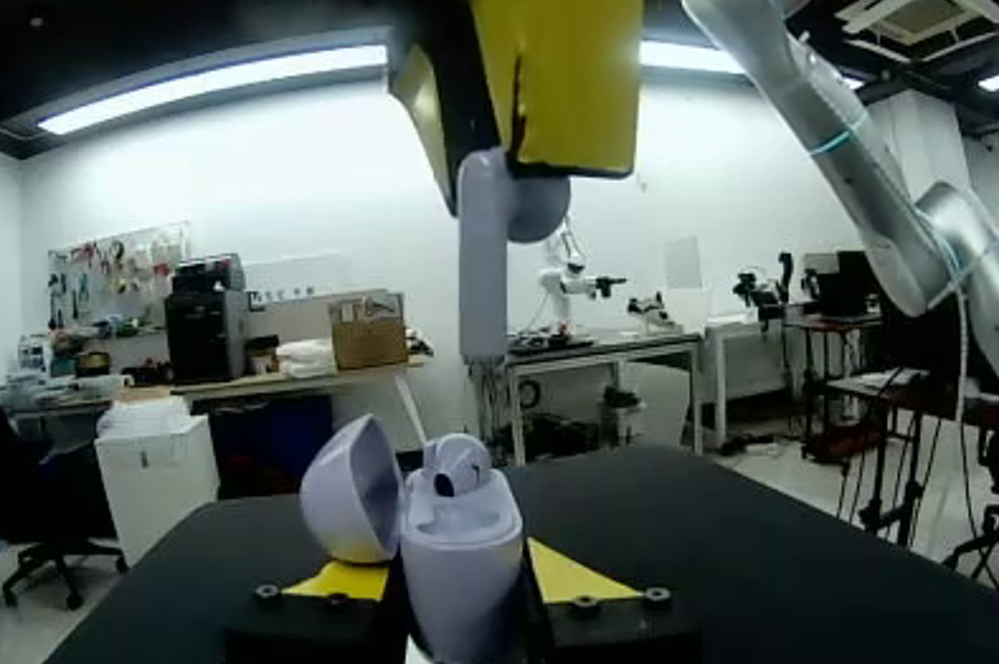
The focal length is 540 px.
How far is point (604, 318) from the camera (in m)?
2.95
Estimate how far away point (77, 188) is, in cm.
286.8
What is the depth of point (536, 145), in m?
0.07
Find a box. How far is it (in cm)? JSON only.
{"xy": [368, 325], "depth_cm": 245.0}
